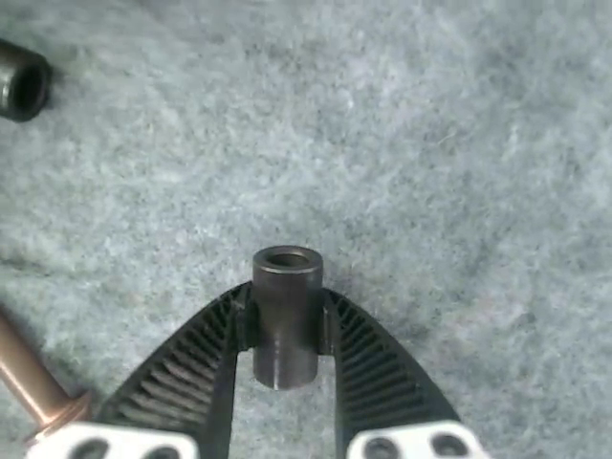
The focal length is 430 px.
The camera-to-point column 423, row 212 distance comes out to 13.0 cm.
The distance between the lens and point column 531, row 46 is 12.2 cm.
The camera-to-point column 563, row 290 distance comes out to 13.6 cm.
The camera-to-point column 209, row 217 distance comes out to 12.7 cm.
